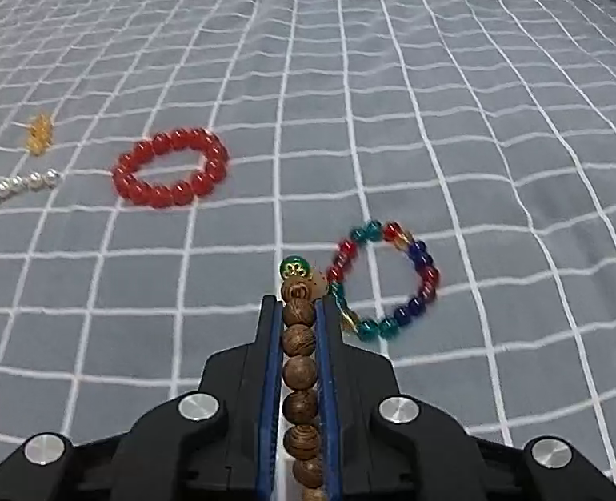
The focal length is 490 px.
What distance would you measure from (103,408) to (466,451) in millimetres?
188

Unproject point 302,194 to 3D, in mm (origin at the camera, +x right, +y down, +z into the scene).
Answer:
(-3, -33, 289)

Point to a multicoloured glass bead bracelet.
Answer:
(383,278)

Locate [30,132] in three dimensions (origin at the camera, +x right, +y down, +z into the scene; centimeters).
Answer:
(-22.8, -9.1, 34.8)

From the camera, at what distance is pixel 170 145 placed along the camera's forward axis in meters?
0.326

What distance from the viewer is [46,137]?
0.341 m

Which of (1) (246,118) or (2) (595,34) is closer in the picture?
(1) (246,118)

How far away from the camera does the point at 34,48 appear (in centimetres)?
47.3

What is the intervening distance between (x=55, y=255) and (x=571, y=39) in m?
0.500

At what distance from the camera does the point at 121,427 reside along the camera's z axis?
0.661 ft

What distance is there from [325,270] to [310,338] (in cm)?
14.3

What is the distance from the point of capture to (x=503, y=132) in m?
0.316

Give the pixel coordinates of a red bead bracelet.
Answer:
(171,167)

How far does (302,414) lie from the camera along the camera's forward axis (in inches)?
4.16

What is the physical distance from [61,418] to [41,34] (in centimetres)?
50.5

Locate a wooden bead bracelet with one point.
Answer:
[301, 390]

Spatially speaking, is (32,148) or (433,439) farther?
(32,148)

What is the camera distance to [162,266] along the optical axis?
10.12 inches

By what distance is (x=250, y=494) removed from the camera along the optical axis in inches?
2.58
